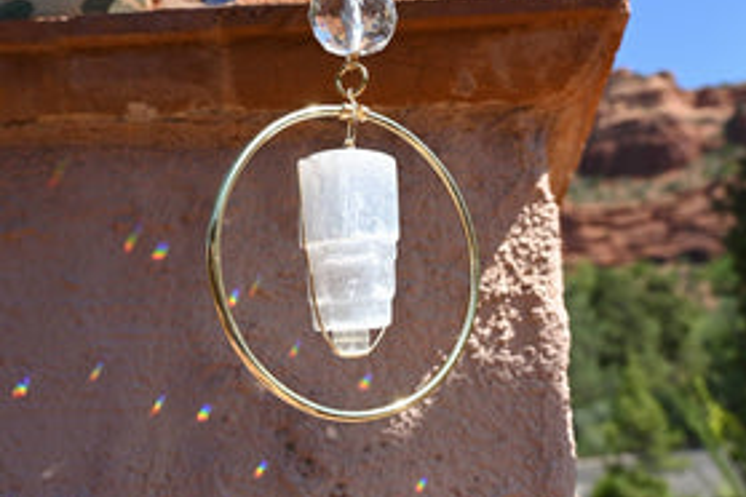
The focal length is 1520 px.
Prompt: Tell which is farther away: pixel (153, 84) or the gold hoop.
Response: pixel (153, 84)

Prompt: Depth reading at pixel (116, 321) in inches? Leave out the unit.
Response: 23.1

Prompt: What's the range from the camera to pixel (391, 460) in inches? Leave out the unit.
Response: 22.3

